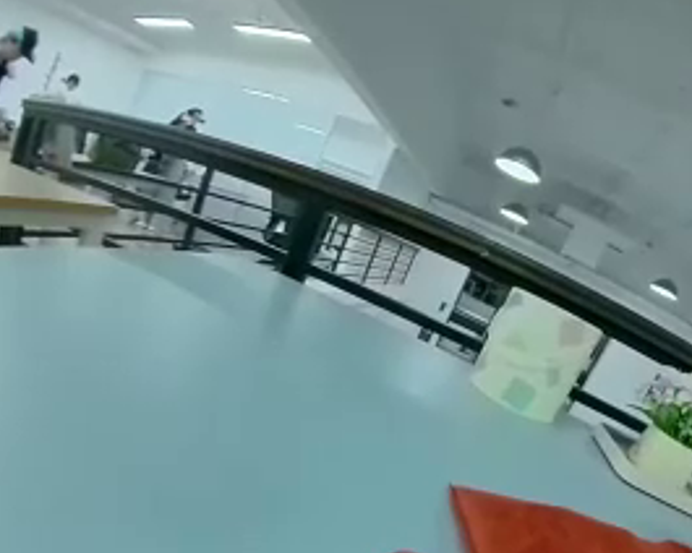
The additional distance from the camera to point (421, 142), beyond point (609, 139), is 124.9 cm.
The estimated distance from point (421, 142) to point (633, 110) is 257.1 cm.
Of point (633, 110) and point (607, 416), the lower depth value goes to point (607, 416).
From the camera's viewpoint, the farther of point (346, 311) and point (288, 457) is point (346, 311).
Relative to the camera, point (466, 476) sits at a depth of 31.2 cm.
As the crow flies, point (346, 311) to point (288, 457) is 55.6 cm.
